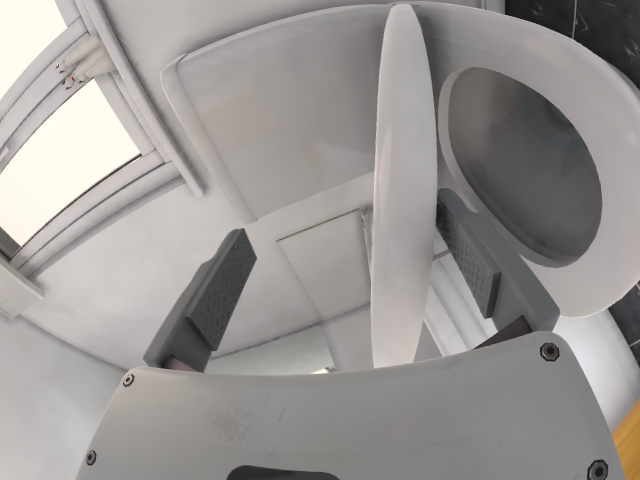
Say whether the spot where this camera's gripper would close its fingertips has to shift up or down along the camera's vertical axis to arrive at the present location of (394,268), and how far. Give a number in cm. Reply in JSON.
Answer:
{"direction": "down", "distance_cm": 1.9}

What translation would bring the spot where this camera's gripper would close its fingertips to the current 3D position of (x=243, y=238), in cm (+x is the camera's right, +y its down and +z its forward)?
(-5.3, 0.6, 0.2)

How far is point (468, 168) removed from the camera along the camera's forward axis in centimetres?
43.9

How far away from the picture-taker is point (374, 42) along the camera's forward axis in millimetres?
348

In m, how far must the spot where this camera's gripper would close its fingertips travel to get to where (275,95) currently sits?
0.325

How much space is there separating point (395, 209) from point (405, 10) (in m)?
0.219

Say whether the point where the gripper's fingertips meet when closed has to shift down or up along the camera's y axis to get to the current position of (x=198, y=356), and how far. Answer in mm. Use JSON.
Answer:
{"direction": "down", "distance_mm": 54}

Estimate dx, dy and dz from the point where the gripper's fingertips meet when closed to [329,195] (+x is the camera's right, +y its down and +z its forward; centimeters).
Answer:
(1.8, -12.4, 65.0)

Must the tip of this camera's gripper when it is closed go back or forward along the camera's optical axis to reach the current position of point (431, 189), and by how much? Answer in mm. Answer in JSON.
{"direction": "back", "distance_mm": 45}

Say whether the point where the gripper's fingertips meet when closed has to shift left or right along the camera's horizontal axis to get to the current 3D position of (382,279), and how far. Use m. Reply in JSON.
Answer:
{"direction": "right", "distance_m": 0.018}

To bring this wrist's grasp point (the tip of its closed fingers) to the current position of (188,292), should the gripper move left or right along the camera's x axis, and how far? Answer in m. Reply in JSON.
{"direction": "left", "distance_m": 0.066}

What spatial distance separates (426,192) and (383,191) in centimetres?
1.8

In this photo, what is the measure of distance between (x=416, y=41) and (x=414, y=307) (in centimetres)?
14.2

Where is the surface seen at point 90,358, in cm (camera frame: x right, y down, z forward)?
(-128.4, 66.3, 103.2)

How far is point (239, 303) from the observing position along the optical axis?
42.03 inches

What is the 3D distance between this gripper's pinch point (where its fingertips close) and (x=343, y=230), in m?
0.778

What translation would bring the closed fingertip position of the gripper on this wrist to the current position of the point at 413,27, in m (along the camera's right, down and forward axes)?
(0.049, -0.128, -0.017)

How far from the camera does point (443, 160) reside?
0.417 meters

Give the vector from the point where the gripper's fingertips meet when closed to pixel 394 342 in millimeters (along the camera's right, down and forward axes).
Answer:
(28, 60, -16)

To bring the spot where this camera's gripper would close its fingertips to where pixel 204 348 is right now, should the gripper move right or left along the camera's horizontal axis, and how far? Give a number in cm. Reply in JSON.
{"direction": "left", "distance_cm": 5.8}
